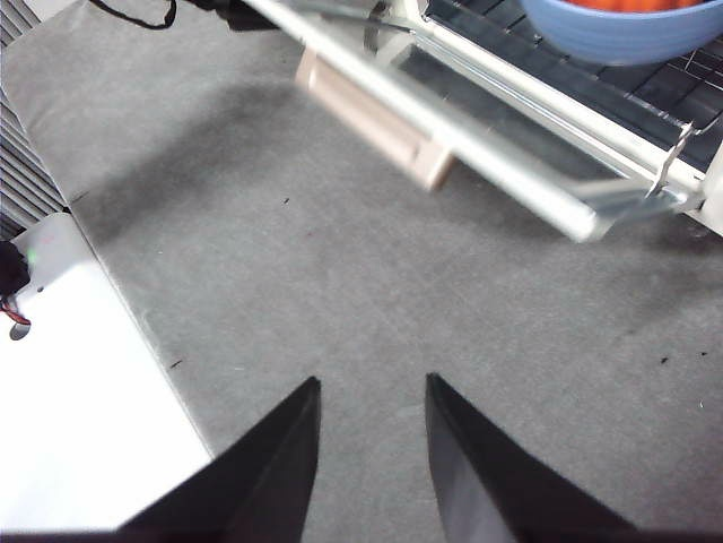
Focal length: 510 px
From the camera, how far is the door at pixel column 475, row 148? Roughly 0.252m from the viewpoint.
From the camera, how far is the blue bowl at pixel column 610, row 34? Roughly 0.258m from the viewpoint.
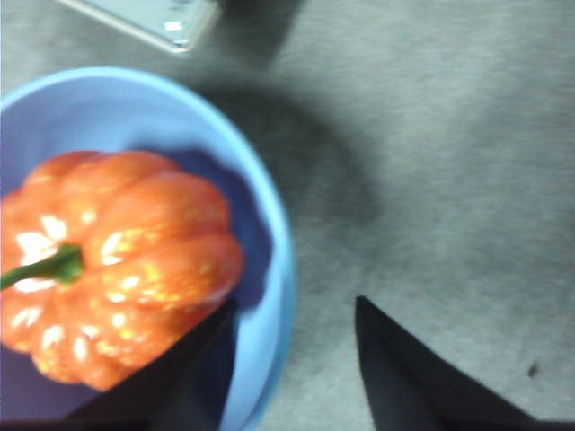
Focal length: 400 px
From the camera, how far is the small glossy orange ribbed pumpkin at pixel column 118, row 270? Roughly 0.117m from the viewpoint.
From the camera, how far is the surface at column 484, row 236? Roughly 0.151m from the viewpoint.
